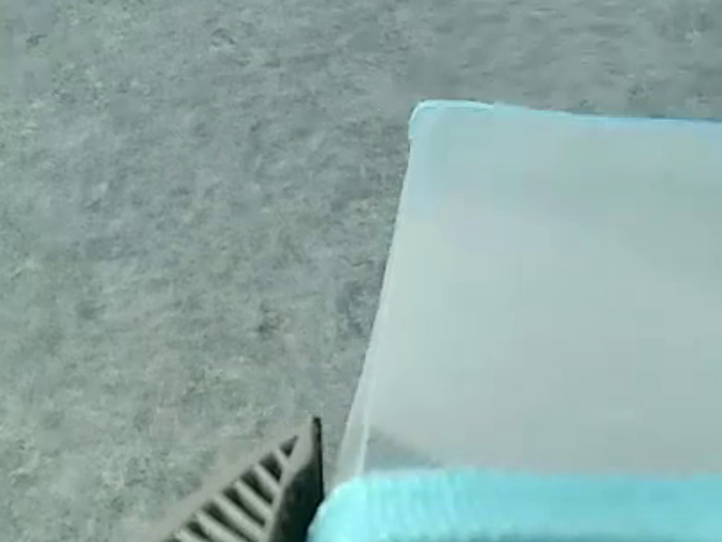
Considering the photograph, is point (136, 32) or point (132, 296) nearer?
point (132, 296)

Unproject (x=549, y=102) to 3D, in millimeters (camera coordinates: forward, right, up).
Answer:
(254, 59, 53)

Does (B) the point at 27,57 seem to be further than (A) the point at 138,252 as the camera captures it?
Yes

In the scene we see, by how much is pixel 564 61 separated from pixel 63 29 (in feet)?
0.594

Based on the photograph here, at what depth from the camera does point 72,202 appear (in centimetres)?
26.9

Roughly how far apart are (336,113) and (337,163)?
0.020 metres

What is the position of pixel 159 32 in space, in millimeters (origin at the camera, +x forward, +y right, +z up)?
(298, -71, 84)

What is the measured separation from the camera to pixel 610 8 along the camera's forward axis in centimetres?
26.7

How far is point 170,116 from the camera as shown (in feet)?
0.914

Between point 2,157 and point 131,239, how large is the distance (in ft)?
0.203

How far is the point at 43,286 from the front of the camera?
0.255 metres

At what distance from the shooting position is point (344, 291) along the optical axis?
23.5cm

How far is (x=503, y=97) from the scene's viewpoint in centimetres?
25.7

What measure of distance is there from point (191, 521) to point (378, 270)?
14.3 centimetres

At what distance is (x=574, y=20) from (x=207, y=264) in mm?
143

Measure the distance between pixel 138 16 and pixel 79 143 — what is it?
5.6 centimetres

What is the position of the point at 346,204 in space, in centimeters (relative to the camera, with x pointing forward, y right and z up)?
(25.0, -0.4, 2.0)

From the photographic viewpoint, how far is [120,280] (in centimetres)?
25.1

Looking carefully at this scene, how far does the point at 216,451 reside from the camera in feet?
0.718

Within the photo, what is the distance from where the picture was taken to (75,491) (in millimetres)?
221

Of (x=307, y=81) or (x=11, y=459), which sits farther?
(x=307, y=81)
